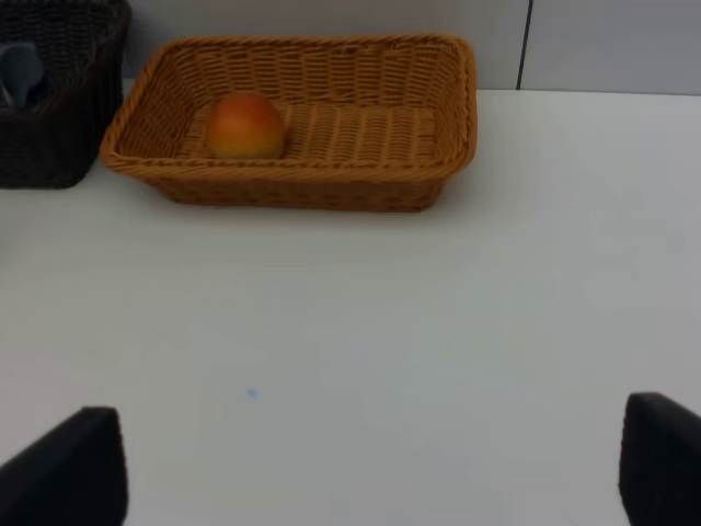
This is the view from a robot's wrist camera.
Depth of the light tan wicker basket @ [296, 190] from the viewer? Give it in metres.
0.542 m.

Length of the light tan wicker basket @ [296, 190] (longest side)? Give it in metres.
0.301 m.

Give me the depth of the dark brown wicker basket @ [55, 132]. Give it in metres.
0.549 m.

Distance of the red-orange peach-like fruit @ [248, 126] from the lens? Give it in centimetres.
56.3 cm.

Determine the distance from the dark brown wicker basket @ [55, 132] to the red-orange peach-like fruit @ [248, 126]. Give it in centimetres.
15.5 cm.

